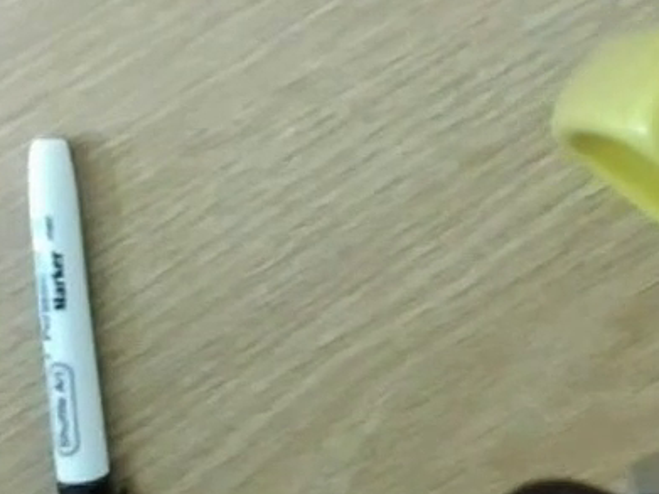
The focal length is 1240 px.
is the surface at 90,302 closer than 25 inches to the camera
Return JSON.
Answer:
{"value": true}
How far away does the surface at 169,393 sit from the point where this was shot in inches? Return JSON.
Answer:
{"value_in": 12.7}
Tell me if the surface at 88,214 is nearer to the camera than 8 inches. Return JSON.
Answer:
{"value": false}
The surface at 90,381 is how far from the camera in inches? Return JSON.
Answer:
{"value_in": 12.5}
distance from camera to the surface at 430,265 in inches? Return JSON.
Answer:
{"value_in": 11.9}
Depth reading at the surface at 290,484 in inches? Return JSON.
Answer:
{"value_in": 12.6}
